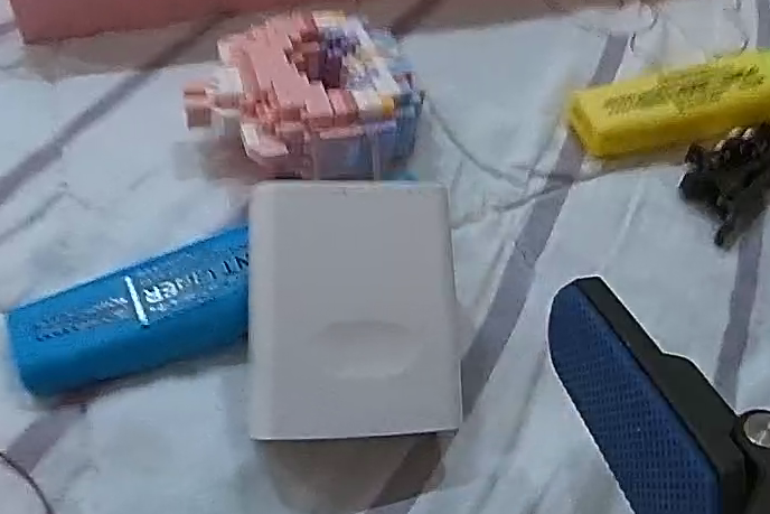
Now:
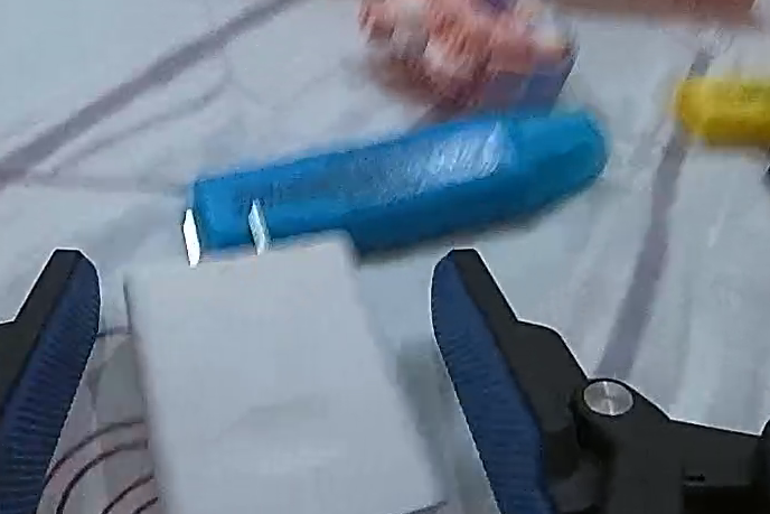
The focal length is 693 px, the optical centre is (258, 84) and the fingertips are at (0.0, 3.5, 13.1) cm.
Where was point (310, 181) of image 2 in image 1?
[99, 301]
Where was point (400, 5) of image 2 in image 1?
[225, 81]
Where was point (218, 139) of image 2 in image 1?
[49, 252]
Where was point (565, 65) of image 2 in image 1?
[407, 115]
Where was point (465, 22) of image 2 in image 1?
[274, 100]
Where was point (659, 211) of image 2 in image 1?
[520, 264]
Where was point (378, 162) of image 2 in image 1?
[174, 272]
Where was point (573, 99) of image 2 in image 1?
[436, 140]
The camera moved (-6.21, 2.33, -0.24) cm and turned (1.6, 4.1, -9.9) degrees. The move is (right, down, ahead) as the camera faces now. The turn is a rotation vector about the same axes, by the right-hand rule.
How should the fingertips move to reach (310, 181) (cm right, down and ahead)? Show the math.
Match in image 1: (99, 301)
Lens distortion: small
With the camera's turn undone = (99, 301) rotated by (-1.6, -4.1, 9.9) degrees = (6, 291)
Parallax in x = 6 - 310 = -304 px
Pixels from centre = 6 - 258 = -252 px
Depth = (focal length · move right - pixels from centre · move ahead) / parallax = (693 · (-6.21) - (-252) · (-0.24)) / (-304) = (-4303.53 - 60.48) / (-304) = -4364.01 / (-304) = 14.4 cm
Right of the camera = (x - centre x) · depth / focal length = (310 - 258) · 14.4 / 693 = 1.1 cm
Down from the camera = (y - centre y) · depth / focal length = (181 - 84) · 14.4 / 693 = 2.0 cm
From the fingertips = (right, down, depth) - fingertips = (1.1, 2.0, 14.4) - (0.0, 3.5, 13.1) = (1.1, -1.5, 1.3) cm
Would the fingertips close on that exact spot? no
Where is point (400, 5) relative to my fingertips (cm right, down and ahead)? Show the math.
Match in image 1: (225, 81)
Lens distortion: small
With the camera's turn undone = (225, 81) rotated by (-1.6, -4.1, 9.9) degrees = (175, 90)
Parallax in x = 175 - 400 = -225 px
Pixels from centre = 175 - 258 = -83 px
Depth = (focal length · move right - pixels from centre · move ahead) / parallax = (693 · (-6.21) - (-83) · (-0.24)) / (-225) = (-4303.53 - 19.92) / (-225) = -4323.45 / (-225) = 19.2 cm
Right of the camera = (x - centre x) · depth / focal length = (400 - 258) · 19.2 / 693 = 3.9 cm
Down from the camera = (y - centre y) · depth / focal length = (5 - 84) · 19.2 / 693 = -2.2 cm
From the fingertips = (right, down, depth) - fingertips = (3.9, -2.2, 19.2) - (0.0, 3.5, 13.1) = (3.9, -5.7, 6.1) cm
Would the fingertips close on that exact spot? no
